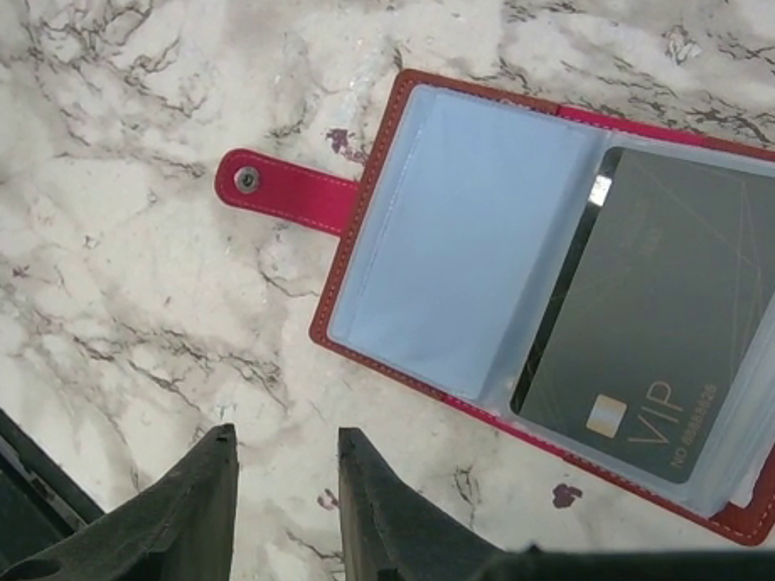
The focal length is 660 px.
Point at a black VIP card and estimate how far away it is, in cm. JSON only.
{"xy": [683, 245], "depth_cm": 18.2}
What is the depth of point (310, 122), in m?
0.26
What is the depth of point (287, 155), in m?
0.26
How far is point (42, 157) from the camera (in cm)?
34.1
